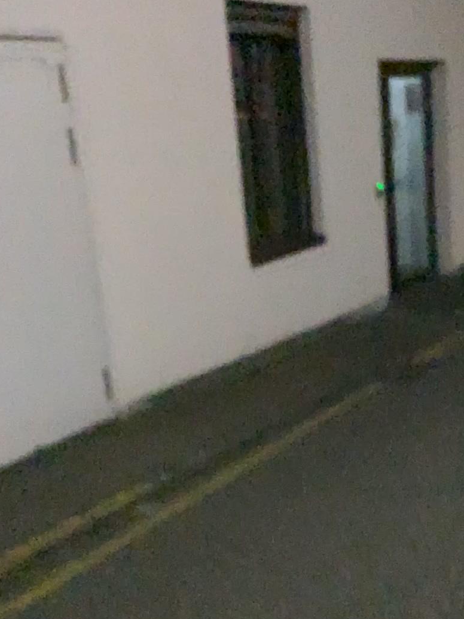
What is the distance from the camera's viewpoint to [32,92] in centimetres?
505

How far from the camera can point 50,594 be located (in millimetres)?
3499

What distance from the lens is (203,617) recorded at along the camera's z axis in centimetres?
320

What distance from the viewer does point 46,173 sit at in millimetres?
5123

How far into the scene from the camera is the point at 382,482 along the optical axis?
4.25 metres

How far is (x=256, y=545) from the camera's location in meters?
3.74

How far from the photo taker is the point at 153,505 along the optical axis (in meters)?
4.29

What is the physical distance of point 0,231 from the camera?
4842 mm

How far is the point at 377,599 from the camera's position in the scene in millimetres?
3165
